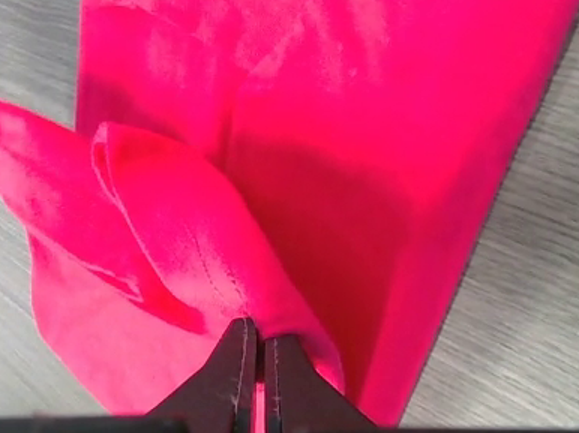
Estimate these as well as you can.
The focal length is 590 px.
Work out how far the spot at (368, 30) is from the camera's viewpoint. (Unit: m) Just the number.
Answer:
0.179
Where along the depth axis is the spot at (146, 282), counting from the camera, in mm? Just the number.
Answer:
189
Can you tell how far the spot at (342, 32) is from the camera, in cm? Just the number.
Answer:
18.5
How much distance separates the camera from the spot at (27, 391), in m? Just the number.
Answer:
0.421
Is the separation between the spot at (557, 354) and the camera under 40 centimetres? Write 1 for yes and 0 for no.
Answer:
1
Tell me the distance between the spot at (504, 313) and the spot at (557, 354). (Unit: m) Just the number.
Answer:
0.019
